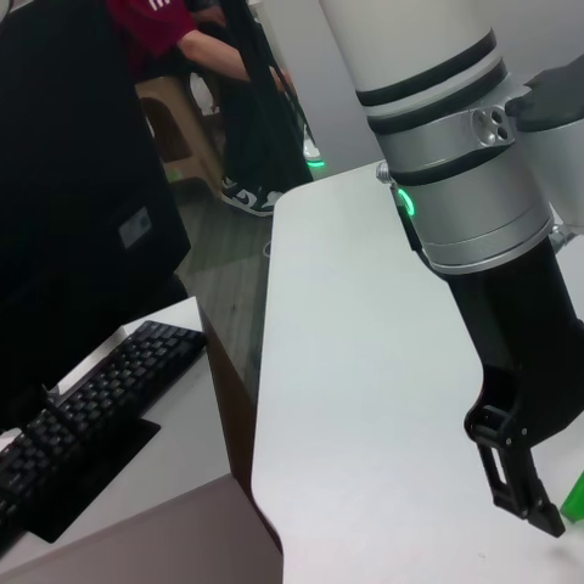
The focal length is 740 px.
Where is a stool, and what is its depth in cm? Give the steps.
Pixel: (189, 157)
Endpoints: (161, 76), (197, 177)
Span in pixels = √((197 - 161)² + (177 - 76)²) = 107 px
Physical span ≈ 34.1 cm
Depth = focal length · physical span / span in pixels = 740 · 34.1 / 107 = 235.8 cm
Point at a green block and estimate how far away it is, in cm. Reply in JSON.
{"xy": [582, 505], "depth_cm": 37.3}
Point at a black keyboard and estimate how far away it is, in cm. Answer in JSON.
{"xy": [35, 473], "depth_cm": 79.9}
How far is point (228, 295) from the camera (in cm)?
199.5
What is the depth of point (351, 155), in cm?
83.5
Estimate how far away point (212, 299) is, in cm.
199.9
